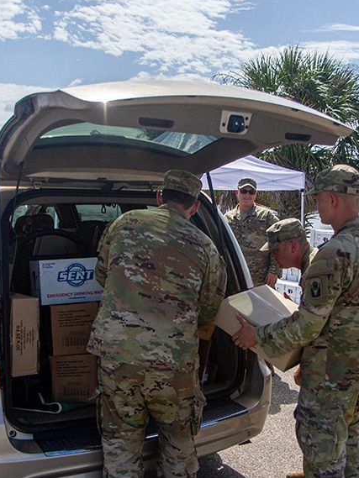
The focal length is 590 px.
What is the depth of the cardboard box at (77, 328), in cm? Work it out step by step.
Edge pixels: (74, 303), (74, 355)
Actual span: about 28.5 cm
Span in the image = 355 - 303 = 52 px
Depth = focal length * actual span / span in the image = 590 * 28.5 / 52 = 323.4 cm
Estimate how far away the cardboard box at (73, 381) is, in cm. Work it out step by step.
Edge pixels: (73, 355), (73, 402)
Actual span: about 26.4 cm
Span in the image = 402 - 355 = 47 px
Depth = focal length * actual span / span in the image = 590 * 26.4 / 47 = 331.4 cm
